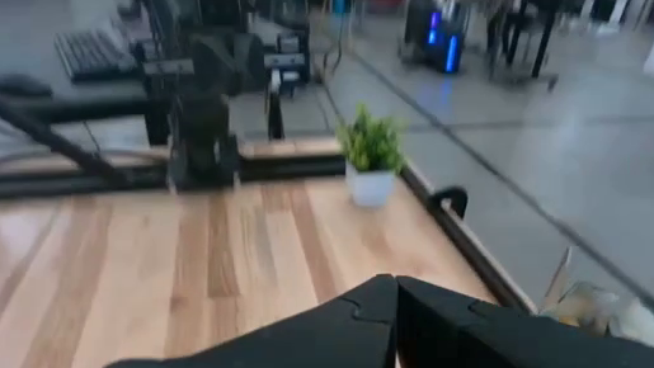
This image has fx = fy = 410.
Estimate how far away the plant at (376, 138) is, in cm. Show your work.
Real size ≈ 9.6 cm
Endpoints: (338, 138), (399, 138)
Size in the image = 399 - 338 = 61 px
Depth = focal length * real size / size in the image = 410 * 9.6 / 61 = 64.5 cm
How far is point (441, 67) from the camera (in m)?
4.476
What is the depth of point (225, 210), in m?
0.669
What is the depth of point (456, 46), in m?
4.251
